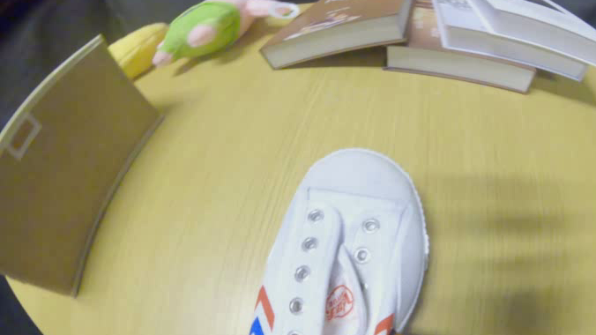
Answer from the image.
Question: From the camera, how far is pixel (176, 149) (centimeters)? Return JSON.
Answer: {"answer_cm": 32.7}

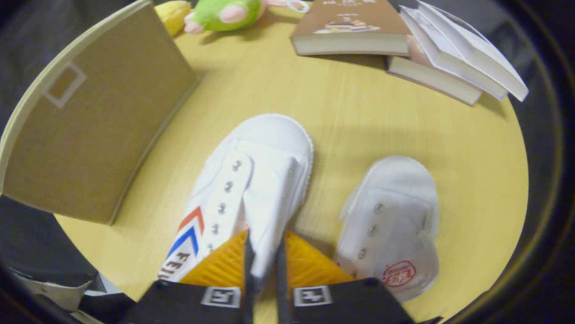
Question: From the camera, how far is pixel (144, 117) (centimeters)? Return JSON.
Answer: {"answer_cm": 20.1}

